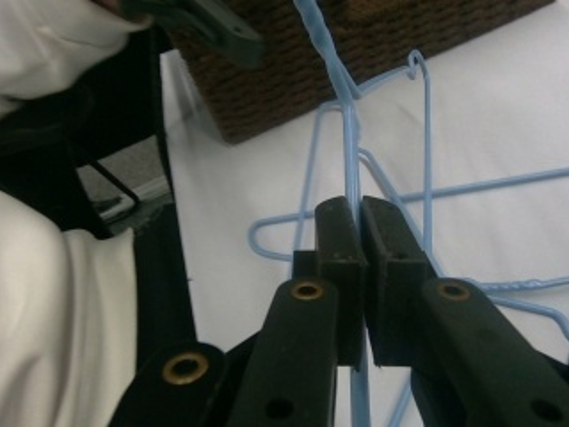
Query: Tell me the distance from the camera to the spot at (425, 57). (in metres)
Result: From the viewpoint of this photo, the spot at (425, 57) is 0.374 m away.
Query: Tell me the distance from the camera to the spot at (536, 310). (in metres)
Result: From the viewpoint of this photo, the spot at (536, 310) is 0.206 m away.
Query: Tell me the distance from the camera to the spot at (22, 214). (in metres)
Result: From the viewpoint of this photo, the spot at (22, 214) is 0.374 m away.
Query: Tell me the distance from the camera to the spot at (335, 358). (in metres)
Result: From the viewpoint of this photo, the spot at (335, 358) is 0.061 m away.
